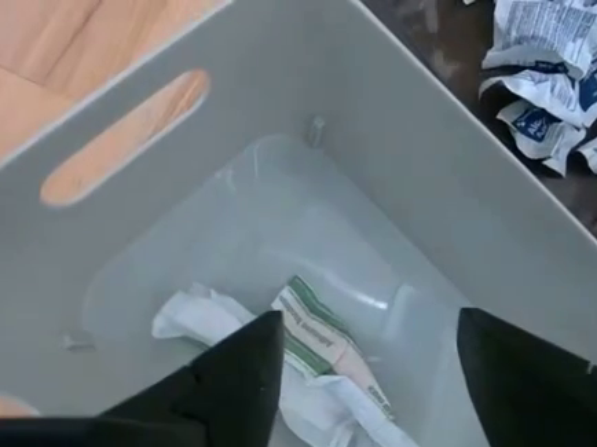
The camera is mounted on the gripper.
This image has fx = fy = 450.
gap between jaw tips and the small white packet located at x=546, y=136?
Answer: Looks like 5.8 in.
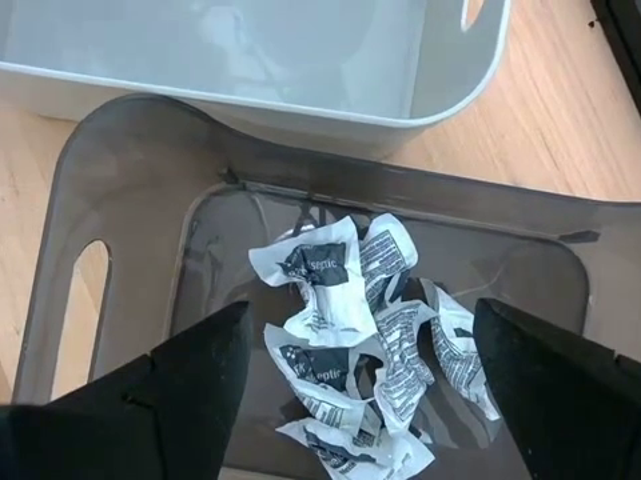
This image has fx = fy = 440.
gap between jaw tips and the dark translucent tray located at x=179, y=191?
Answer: Looks like 4.4 in.
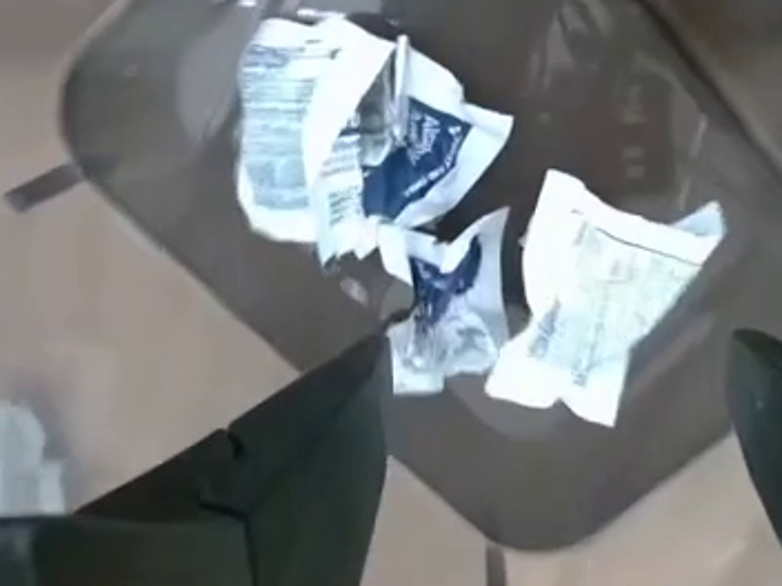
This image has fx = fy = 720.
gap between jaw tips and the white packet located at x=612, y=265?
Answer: Looks like 1.6 in.
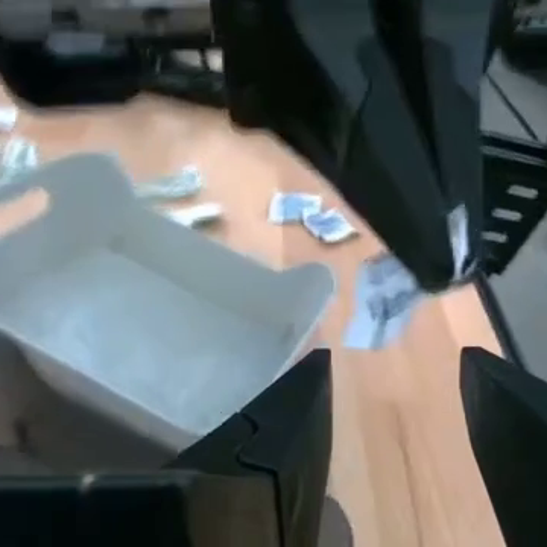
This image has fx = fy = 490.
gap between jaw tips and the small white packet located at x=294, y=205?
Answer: Looks like 14.9 in.
